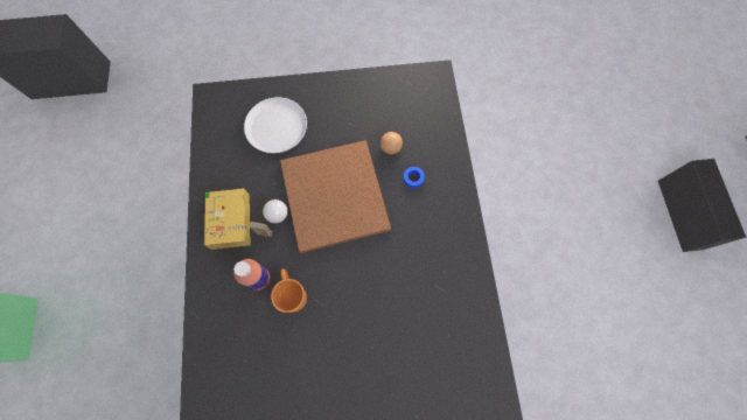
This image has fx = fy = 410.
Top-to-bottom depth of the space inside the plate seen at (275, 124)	15 mm
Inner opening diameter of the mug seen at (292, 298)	66 mm
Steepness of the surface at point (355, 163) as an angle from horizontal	0 deg
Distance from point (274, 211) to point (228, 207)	116 mm
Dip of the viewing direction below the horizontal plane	72 deg
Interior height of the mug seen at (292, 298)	59 mm
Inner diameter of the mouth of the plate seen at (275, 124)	162 mm
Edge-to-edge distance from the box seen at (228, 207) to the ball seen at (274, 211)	42 mm
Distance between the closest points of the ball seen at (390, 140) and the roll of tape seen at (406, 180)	50 mm
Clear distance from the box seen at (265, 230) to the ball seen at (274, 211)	18 mm
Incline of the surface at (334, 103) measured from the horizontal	0 deg
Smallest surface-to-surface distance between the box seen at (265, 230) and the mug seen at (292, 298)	94 mm
